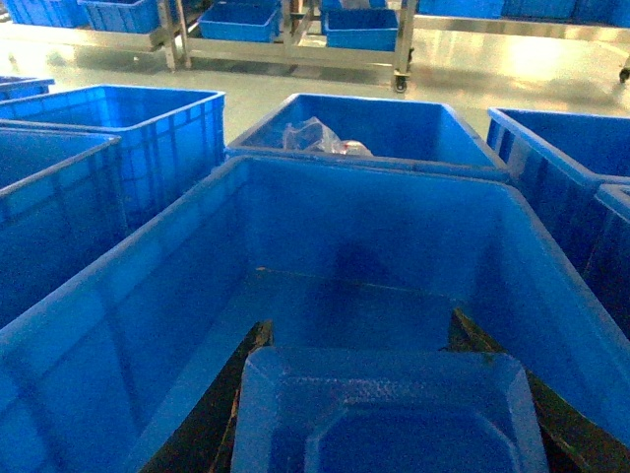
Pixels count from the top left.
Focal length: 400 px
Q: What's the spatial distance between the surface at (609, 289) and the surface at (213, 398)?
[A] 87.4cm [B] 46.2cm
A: [B] 46.2cm
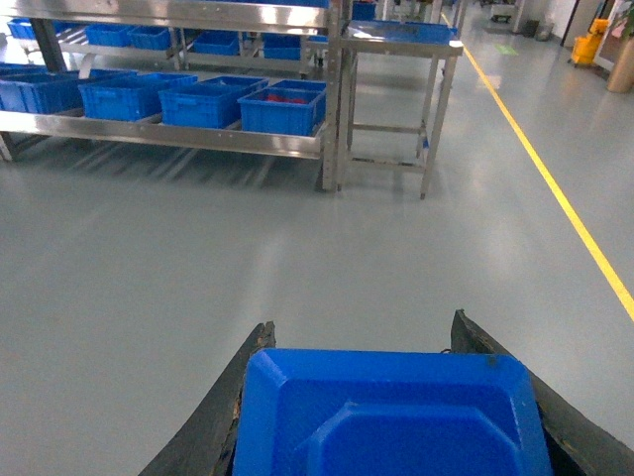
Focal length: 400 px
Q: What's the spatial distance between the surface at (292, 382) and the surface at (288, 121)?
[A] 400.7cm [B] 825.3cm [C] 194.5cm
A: [C] 194.5cm
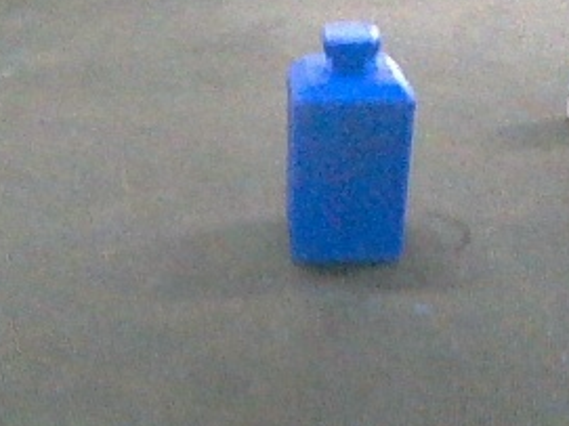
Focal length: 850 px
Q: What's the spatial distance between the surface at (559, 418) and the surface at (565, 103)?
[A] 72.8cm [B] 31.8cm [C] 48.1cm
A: [B] 31.8cm
